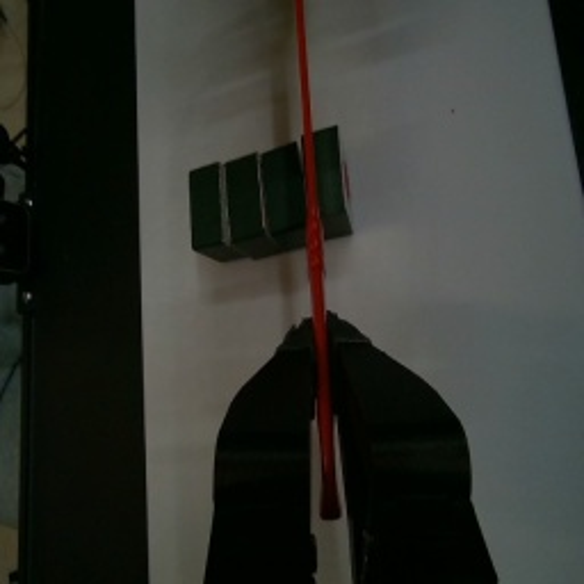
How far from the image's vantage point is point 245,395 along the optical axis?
3.44 inches

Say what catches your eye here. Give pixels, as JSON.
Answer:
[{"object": "roll", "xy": [272, 199]}, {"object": "thin red blade", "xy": [309, 208]}]

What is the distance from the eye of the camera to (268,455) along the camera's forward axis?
72mm

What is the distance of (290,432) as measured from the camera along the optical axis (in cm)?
7.5

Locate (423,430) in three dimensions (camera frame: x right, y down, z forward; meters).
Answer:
(0.027, 0.021, 0.074)

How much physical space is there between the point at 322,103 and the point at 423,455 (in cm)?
21.7

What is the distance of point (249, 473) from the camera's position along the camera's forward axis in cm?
7.1

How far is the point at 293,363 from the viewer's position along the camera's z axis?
10.2cm

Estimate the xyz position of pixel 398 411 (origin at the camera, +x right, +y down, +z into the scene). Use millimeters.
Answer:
(24, 20, 80)

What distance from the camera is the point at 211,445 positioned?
0.238 metres

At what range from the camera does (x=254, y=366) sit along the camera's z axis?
0.784ft

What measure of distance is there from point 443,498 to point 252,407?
4.3cm

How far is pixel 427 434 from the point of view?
7.3cm
